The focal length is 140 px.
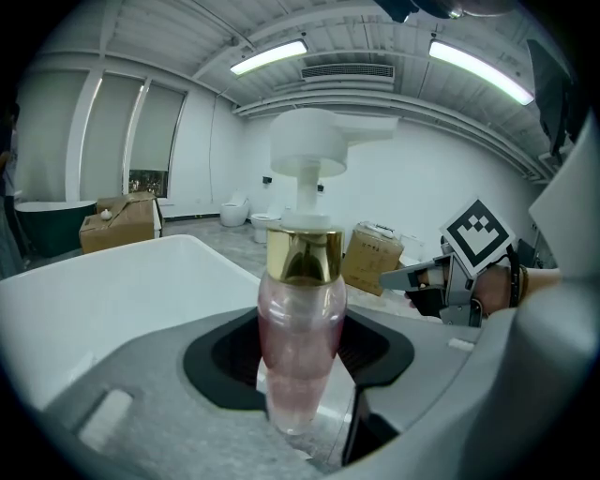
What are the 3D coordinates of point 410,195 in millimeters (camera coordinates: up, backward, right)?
(650, -1835, 1719)

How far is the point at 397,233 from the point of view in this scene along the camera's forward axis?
6.658ft

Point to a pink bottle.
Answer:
[300,347]

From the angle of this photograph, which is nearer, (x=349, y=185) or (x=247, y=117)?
(x=349, y=185)

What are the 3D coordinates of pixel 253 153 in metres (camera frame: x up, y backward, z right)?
(1.975, -2.971, -1.075)

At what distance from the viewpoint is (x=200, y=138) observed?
2.223 meters

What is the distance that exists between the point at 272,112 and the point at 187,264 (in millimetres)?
3479

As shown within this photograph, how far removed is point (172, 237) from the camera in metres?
0.600

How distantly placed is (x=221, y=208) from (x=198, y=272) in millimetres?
2478

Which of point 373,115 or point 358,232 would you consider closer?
point 358,232

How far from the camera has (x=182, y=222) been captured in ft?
7.884

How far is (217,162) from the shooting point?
2764mm

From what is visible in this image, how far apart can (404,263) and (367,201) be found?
3.704 ft

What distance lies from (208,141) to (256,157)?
1135 mm

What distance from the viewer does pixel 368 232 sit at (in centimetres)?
160.2

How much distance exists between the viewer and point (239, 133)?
2914mm

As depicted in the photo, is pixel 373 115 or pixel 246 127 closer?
pixel 373 115

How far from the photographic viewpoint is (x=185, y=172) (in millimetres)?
2262
